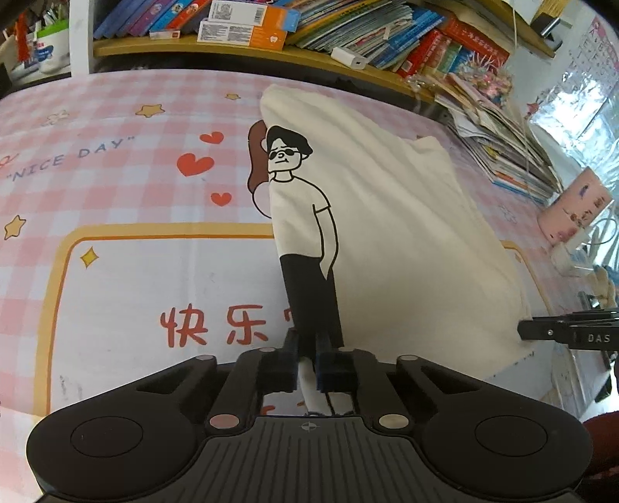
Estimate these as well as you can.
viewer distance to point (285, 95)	28.7cm.
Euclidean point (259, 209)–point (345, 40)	43.8cm.
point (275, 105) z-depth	27.6cm.
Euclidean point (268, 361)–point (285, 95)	29.6cm.
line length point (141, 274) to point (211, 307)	5.1cm.
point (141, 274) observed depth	16.0cm.
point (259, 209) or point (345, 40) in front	Point (259, 209).
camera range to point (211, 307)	16.4cm.
